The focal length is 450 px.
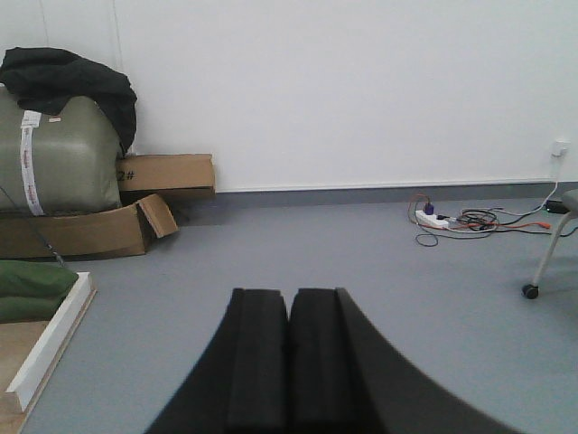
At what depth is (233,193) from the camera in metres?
2.58

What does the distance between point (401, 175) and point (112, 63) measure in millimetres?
1697

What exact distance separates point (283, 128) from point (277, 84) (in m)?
0.24

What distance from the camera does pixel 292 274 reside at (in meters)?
1.91

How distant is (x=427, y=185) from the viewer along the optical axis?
105.28 inches

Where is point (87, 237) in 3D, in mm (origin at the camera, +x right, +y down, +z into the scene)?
(-885, 155, 1975)

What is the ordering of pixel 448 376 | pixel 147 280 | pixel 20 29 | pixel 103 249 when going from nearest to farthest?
pixel 448 376, pixel 147 280, pixel 103 249, pixel 20 29

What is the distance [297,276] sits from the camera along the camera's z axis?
1898 mm

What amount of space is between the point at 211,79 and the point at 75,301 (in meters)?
1.30

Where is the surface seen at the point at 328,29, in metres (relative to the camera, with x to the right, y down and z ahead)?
(0.203, -0.888, 2.308)

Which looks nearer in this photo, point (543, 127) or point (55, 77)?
point (55, 77)

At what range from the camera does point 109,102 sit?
6.992 feet

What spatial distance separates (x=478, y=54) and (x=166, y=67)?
1.65m

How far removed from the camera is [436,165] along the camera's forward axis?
8.666 feet

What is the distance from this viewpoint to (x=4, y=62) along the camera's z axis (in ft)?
6.66

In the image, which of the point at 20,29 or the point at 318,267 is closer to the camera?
the point at 318,267

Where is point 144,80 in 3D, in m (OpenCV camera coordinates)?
(-0.753, -0.636, 2.338)

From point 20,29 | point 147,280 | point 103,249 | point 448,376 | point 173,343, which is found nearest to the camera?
point 448,376

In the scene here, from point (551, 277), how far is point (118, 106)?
2.08m

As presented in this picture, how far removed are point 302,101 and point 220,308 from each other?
126.9 cm

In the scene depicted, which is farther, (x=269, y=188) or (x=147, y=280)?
(x=269, y=188)

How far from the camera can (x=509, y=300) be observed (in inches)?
68.19

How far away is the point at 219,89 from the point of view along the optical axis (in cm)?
237.8
